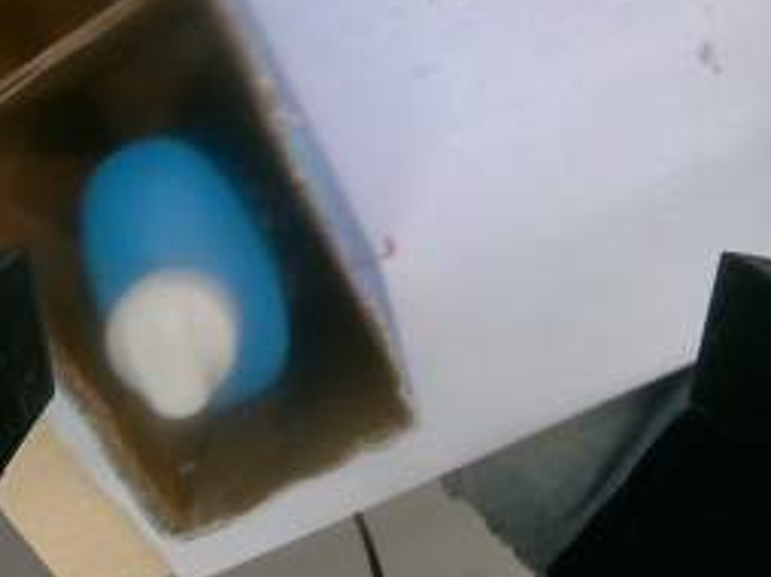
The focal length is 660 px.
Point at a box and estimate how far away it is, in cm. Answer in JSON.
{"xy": [16, 13], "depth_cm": 30.1}
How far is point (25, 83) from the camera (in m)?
0.18
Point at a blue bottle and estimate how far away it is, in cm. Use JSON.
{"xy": [180, 256], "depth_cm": 18.1}
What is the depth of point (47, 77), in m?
0.20
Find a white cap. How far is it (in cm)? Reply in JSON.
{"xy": [171, 323], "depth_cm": 15.7}
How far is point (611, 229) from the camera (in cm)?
35.5
